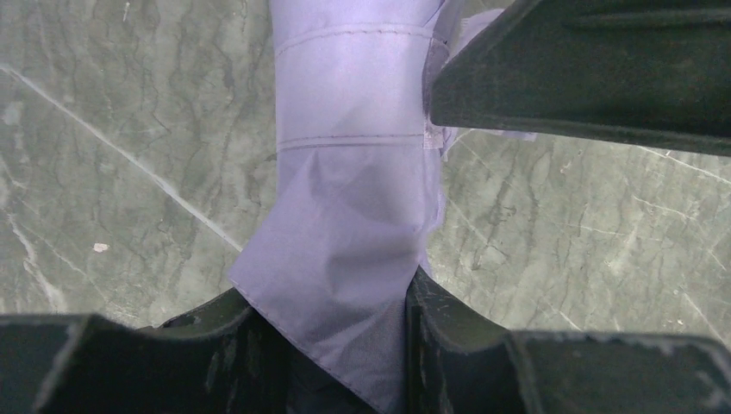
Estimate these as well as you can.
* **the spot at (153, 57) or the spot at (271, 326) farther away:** The spot at (153, 57)
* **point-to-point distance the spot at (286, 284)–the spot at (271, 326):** 1.2 cm
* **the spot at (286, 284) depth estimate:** 8.7 cm
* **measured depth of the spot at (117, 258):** 14.2 cm
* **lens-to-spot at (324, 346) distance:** 8.7 cm
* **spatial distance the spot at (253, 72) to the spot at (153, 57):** 3.5 cm
